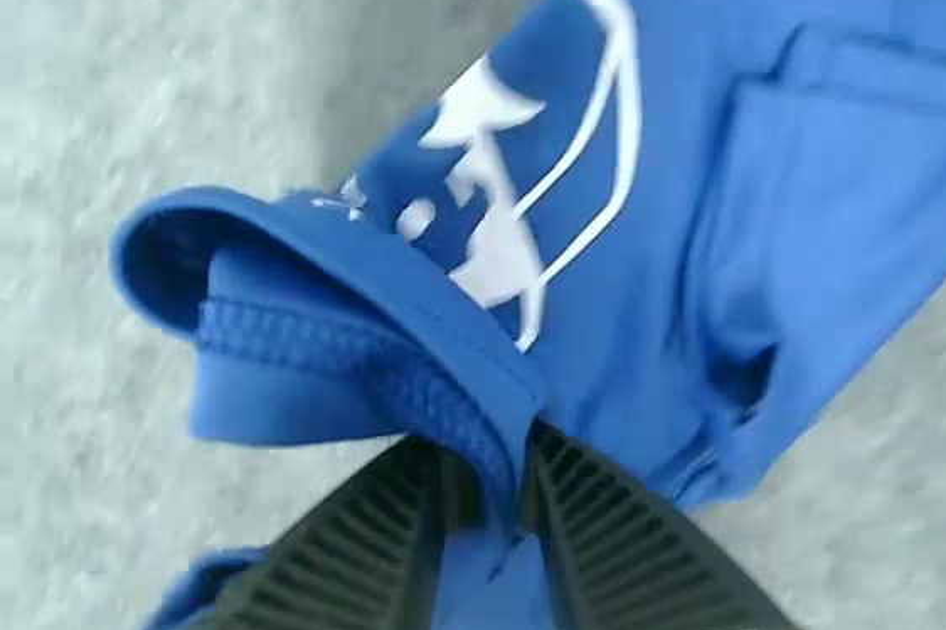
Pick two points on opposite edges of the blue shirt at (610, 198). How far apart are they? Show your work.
Actual span ~ 14.8 cm
Edges: (513, 30), (768, 468)
Span in pixels = sqrt((768 - 513)**2 + (468 - 30)**2) = 507 px
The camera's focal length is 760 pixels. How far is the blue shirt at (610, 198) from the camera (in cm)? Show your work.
Depth = focal length * actual span / span in pixels = 760 * 14.8 / 507 = 22.2 cm
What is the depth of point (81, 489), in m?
0.251
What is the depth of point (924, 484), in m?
0.236
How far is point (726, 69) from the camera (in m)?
0.215
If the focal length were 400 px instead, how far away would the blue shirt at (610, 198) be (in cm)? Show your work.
Depth = focal length * actual span / span in pixels = 400 * 14.8 / 507 = 11.7 cm
